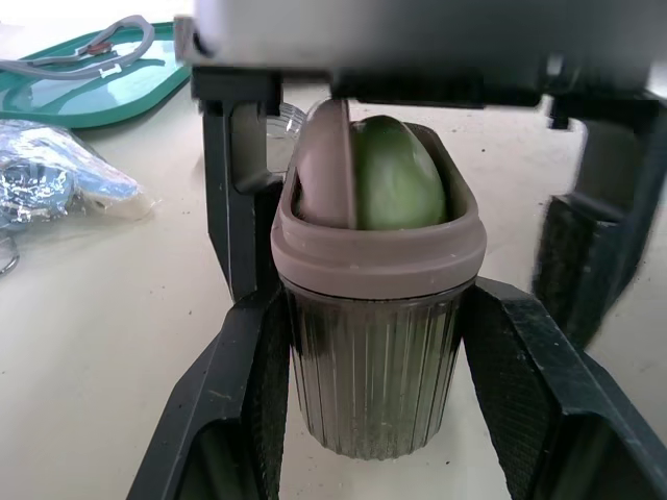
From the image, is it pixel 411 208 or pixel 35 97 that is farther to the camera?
pixel 35 97

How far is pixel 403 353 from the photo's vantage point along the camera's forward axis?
0.257 ft

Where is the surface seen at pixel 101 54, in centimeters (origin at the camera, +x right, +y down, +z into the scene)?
(-23.4, -19.5, 40.2)

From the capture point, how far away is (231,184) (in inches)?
3.54

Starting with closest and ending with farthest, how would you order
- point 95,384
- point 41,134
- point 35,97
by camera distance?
point 95,384 < point 41,134 < point 35,97

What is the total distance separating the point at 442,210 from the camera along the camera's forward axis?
0.078 metres

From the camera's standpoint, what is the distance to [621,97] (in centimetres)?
7.6

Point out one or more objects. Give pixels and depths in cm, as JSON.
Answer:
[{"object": "green soap bar", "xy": [402, 176], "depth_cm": 7.3}, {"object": "ribbed dark soap case", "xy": [369, 384], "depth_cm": 8.5}]

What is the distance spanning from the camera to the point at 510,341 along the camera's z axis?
0.067m

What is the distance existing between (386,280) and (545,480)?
38 millimetres

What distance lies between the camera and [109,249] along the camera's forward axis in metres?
0.222

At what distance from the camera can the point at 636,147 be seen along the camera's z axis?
0.081 m

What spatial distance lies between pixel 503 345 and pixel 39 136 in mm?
266

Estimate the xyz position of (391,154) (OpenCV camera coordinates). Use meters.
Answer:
(0.010, -0.017, 0.073)

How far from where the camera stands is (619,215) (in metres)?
0.083

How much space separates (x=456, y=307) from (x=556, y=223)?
38 millimetres

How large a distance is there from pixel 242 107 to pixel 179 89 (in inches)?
12.04

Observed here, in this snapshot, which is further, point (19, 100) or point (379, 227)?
point (19, 100)
